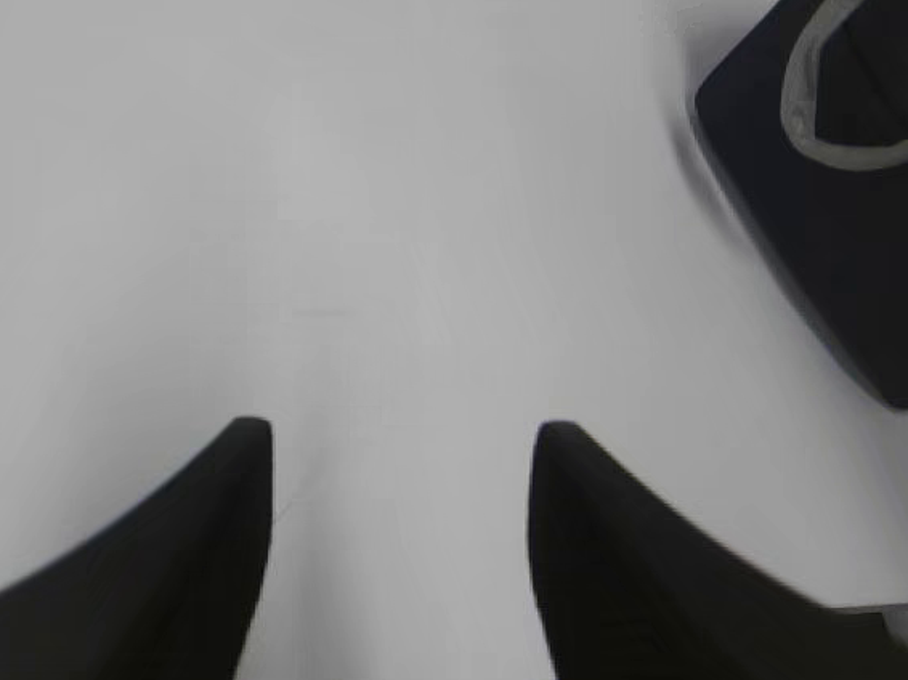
Q: Is the fingertip distance to the grey strap handle shorter than 5in? True or false?
A: False
